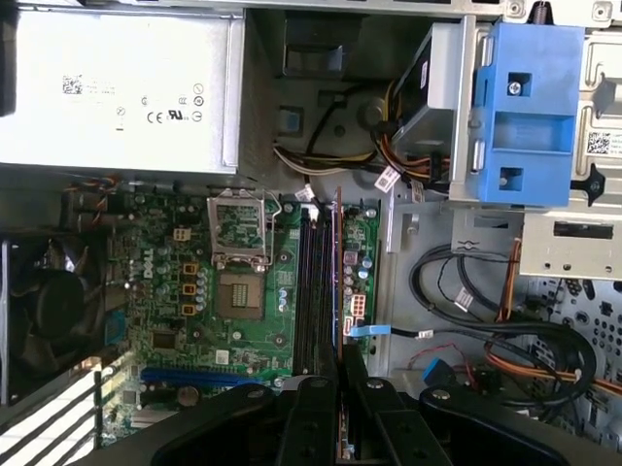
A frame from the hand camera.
<question>Which way should the gripper drift, right or left, to bump into the blue bracket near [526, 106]?</question>
<answer>right</answer>
<question>To drag the fan away from the blue bracket, should I pull it rightward in the picture?</question>
<answer>no</answer>
<question>Is it true that the circuit board near [210, 327] is anywhere but the right half of the image?</question>
<answer>yes</answer>
<question>If this image were displayed normally, would the fan show up on the right or left half?</question>
<answer>left</answer>
